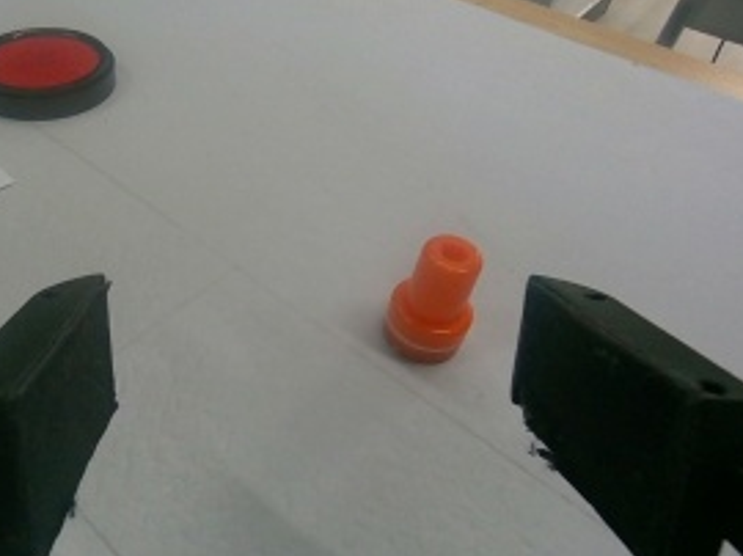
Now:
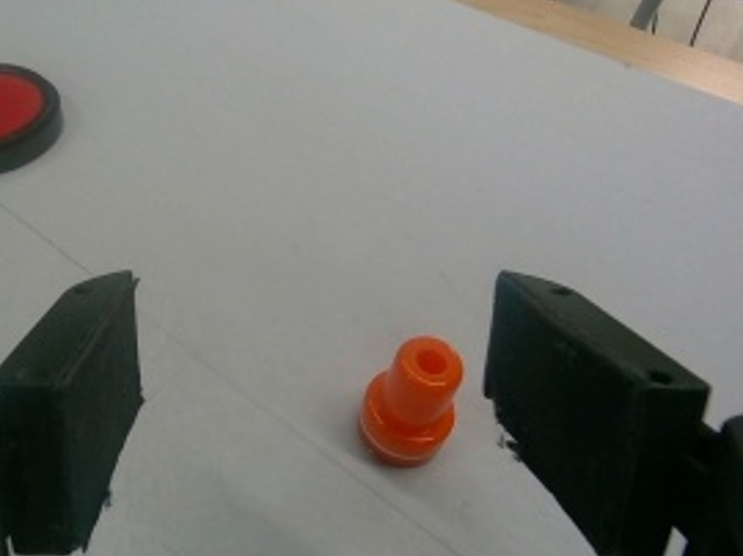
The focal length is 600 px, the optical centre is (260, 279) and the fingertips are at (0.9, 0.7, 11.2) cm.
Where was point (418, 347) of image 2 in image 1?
[442, 241]
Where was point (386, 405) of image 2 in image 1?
[410, 305]
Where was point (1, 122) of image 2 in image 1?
[62, 74]
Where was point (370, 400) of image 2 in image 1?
[395, 301]
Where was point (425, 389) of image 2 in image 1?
[448, 275]
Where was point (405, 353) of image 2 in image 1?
[430, 247]
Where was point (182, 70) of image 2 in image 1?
[226, 46]
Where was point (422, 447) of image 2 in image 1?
[445, 340]
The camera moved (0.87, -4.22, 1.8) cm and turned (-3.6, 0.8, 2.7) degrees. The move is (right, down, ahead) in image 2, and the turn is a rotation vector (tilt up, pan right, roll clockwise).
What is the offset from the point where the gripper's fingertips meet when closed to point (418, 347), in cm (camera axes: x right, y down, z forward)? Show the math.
In image 1: (442, 241)
Lens distortion: small
With the camera's turn undone = (442, 241) rotated by (3.6, -0.8, -2.7) degrees = (431, 195)
Shift in y = 195 − 347 = -152 px
Pixels from centre = 195 − 279 = -84 px
Depth = (focal length × move down − pixels from centre × move ahead) / shift = (600 × (-4.22) − (-84) × 1.8) / (-152) = (-2532 − (-151.2)) / (-152) = -2380.8 / (-152) = 15.7 cm
Right of the camera = (x − centre x) × depth / focal length = (418 − 260) × 15.7 / 600 = 4.1 cm
Down from the camera = (y − centre y) × depth / focal length = (347 − 279) × 15.7 / 600 = 1.8 cm
Offset = (right, down, depth) − fingertips = (4.1, 1.8, 15.7) − (0.9, 0.7, 11.2) = (3.2, 1.1, 4.5) cm
Would the fingertips close on that exact spot? no
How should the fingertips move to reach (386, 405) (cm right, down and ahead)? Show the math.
In image 1: (410, 305)
Lens distortion: small
With the camera's turn undone = (410, 305) rotated by (3.6, -0.8, -2.7) degrees = (401, 260)
Shift in y = 260 − 405 = -145 px
Pixels from centre = 260 − 279 = -19 px
Depth = (focal length × move down − pixels from centre × move ahead) / shift = (600 × (-4.22) − (-19) × 1.8) / (-145) = (-2532 − (-34.2)) / (-145) = -2497.8 / (-145) = 17.2 cm
Right of the camera = (x − centre x) × depth / focal length = (386 − 260) × 17.2 / 600 = 3.6 cm
Down from the camera = (y − centre y) × depth / focal length = (405 − 279) × 17.2 / 600 = 3.6 cm
Offset = (right, down, depth) − fingertips = (3.6, 3.6, 17.2) − (0.9, 0.7, 11.2) = (2.7, 2.9, 6.0) cm
Would the fingertips close on that exact spot? no
